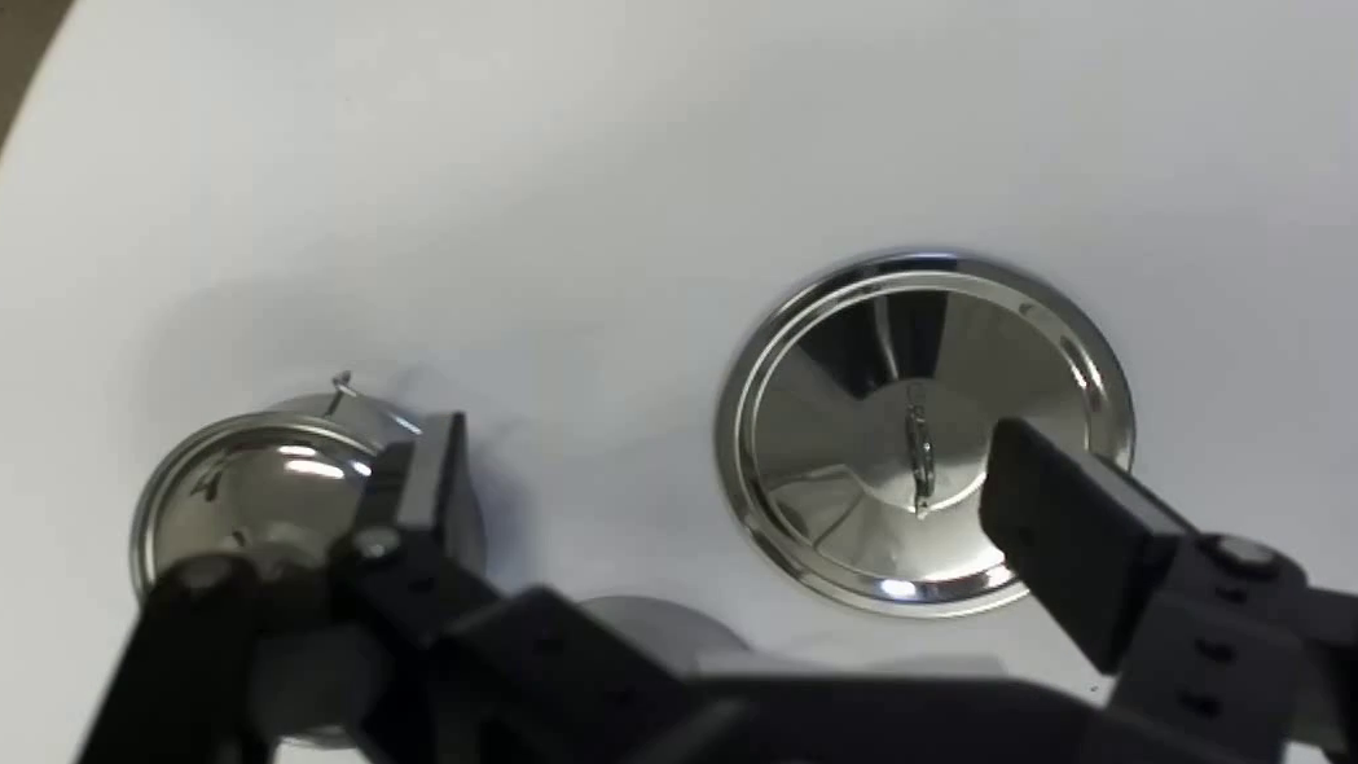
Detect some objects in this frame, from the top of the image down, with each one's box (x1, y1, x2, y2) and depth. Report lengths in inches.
1. round metal lid: [716, 254, 1134, 616], 9.9 in
2. small metal pot: [131, 373, 484, 598], 9.8 in

